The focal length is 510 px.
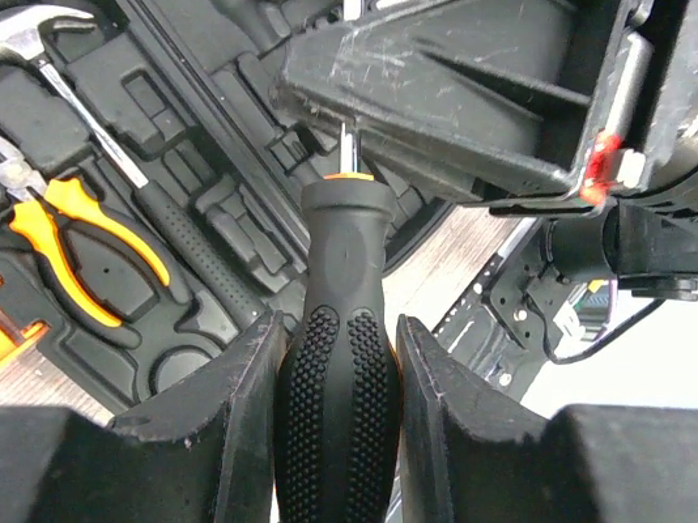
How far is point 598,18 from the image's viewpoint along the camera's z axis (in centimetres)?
14.3

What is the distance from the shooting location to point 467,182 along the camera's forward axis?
0.168 m

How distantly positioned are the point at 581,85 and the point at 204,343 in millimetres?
240

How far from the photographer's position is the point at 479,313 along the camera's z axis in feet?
1.394

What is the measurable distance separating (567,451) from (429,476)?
47 millimetres

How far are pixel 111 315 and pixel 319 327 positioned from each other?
19.3 cm

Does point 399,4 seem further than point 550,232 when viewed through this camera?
No

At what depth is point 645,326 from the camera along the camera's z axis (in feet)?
1.746

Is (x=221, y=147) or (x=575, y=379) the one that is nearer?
(x=221, y=147)

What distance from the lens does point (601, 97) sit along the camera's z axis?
0.449ft

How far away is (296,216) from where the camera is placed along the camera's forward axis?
317mm

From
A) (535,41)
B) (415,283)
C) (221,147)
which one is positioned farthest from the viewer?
(415,283)

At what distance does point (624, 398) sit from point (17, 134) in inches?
21.44

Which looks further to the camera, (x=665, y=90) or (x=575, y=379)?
(x=575, y=379)

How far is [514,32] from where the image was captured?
5.69 inches

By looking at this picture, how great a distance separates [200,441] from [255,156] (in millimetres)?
261

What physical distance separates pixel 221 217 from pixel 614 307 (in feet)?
1.292

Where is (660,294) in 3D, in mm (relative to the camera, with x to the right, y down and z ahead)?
(220, 24, 362)

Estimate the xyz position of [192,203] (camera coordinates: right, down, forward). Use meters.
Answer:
(-0.092, -0.034, 0.301)

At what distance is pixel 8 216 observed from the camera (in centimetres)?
25.2

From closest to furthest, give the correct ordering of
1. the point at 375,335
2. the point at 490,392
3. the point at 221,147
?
the point at 490,392, the point at 375,335, the point at 221,147

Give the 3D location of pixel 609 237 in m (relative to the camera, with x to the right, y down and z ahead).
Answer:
(0.203, -0.019, 0.399)

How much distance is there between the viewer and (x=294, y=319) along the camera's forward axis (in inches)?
13.38
